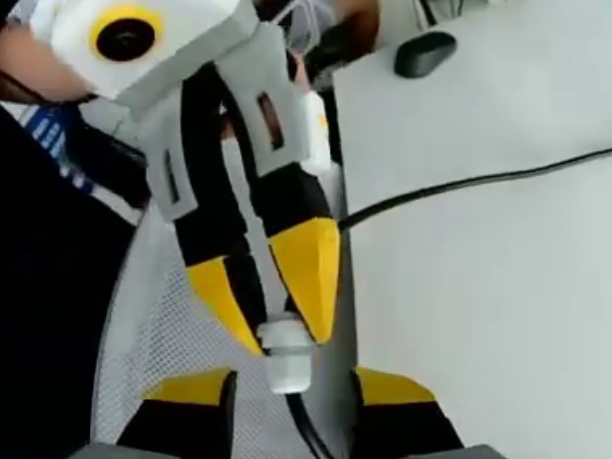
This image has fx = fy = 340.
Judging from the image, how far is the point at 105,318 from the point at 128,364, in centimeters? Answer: Approx. 3.9 centimeters
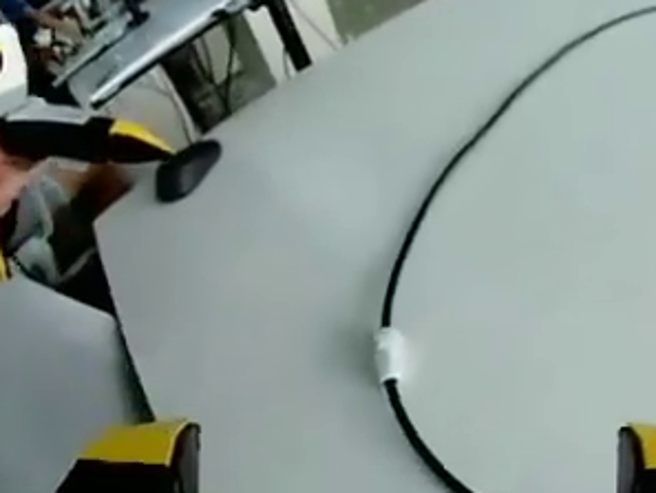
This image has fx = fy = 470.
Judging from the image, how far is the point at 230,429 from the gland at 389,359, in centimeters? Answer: Approx. 11.5 centimeters
